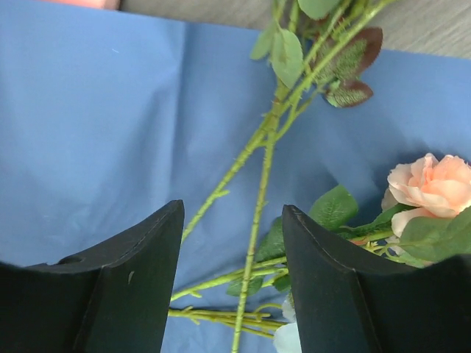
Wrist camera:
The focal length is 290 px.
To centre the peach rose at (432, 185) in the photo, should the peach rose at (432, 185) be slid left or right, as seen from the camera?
left
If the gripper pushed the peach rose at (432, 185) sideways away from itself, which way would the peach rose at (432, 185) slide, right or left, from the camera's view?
right
